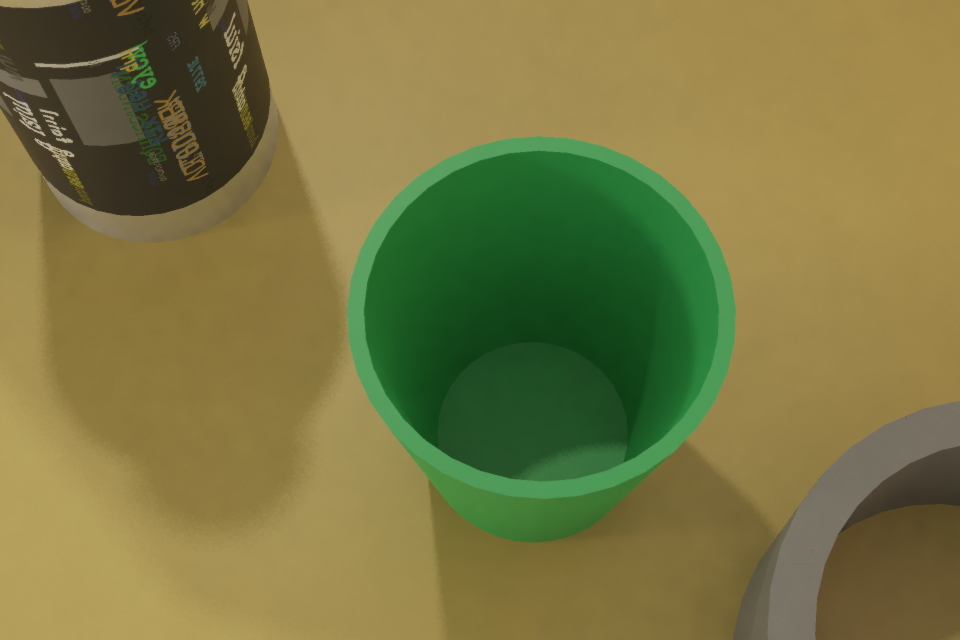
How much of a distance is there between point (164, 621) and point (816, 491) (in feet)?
0.46

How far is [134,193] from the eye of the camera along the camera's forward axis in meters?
0.34

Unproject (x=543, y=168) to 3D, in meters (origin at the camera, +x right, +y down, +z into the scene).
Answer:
(0.012, -0.028, 0.290)

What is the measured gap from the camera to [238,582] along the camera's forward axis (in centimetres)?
33.6

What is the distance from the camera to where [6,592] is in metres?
0.34

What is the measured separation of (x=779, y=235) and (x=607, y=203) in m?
0.08

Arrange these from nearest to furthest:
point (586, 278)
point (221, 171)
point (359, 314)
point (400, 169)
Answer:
point (359, 314) < point (586, 278) < point (221, 171) < point (400, 169)

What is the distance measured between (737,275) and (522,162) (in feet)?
0.30

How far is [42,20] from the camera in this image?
274mm

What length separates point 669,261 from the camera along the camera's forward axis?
0.962 ft

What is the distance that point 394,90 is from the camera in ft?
1.24

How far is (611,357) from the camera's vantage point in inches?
13.37

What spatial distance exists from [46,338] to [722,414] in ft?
0.51

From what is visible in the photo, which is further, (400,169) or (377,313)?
(400,169)

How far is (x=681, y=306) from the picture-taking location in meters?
0.29

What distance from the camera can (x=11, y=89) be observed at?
304mm

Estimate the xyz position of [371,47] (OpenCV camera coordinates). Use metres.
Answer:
(-0.027, -0.067, 0.383)

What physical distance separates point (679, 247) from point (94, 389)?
5.63 inches

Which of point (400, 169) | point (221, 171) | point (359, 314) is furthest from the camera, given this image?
point (400, 169)

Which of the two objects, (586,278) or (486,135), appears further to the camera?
(486,135)

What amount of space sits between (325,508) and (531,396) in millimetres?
52

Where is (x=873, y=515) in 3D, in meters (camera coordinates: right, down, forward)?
(0.086, 0.043, 0.339)
